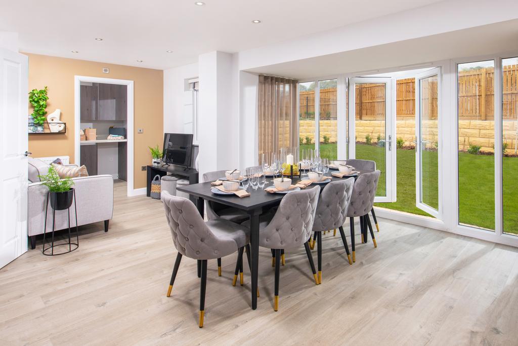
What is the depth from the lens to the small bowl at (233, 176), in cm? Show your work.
Edges: (225, 175), (240, 175)
True size parallel to the image plane ≈ 14.6 cm
Size in the image = 240 - 225 = 15 px
Focal length ≈ 340 px
Depth = focal length × true size / size in the image = 340 × 14.6 / 15 = 330.9 cm
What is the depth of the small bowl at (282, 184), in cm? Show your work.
Edges: (273, 183), (291, 183)
True size parallel to the image plane ≈ 14.4 cm
Size in the image = 291 - 273 = 18 px
Depth = focal length × true size / size in the image = 340 × 14.4 / 18 = 272.0 cm
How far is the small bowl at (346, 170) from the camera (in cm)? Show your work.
Edges: (338, 168), (352, 171)
True size parallel to the image plane ≈ 15.8 cm
Size in the image = √((352 - 338)² + (171 - 168)²) = 14 px
Depth = focal length × true size / size in the image = 340 × 15.8 / 14 = 383.7 cm
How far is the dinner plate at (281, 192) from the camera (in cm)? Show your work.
Edges: (265, 190), (300, 189)
True size parallel to the image plane ≈ 28.2 cm
Size in the image = √((300 - 265)² + (190 - 189)²) = 35 px
Depth = focal length × true size / size in the image = 340 × 28.2 / 35 = 273.9 cm
